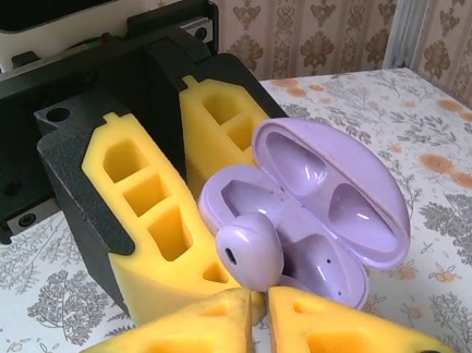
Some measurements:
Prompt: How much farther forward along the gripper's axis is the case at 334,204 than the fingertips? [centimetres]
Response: 1.6 centimetres

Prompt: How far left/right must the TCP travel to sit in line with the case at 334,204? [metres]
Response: right by 0.017 metres

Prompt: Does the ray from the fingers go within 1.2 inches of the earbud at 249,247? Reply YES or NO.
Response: YES

